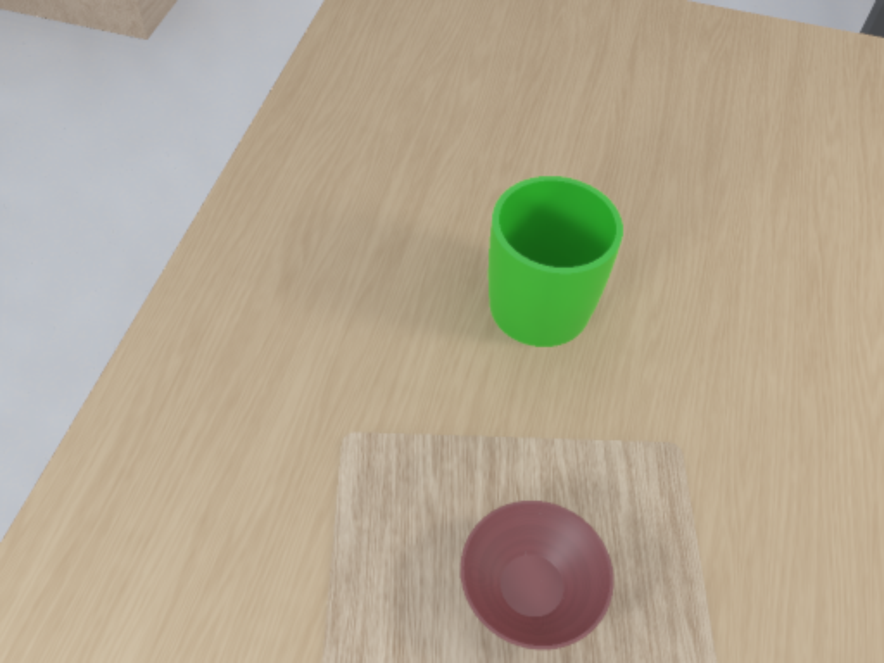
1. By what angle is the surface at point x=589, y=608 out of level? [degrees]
46°
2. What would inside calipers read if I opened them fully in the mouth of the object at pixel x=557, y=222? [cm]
8.4 centimetres
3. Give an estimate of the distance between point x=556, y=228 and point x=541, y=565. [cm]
26.2 centimetres
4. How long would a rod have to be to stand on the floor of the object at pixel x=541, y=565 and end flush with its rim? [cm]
2.4 centimetres
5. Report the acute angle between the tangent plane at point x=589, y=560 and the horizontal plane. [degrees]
45°
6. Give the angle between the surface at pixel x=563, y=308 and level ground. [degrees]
87°
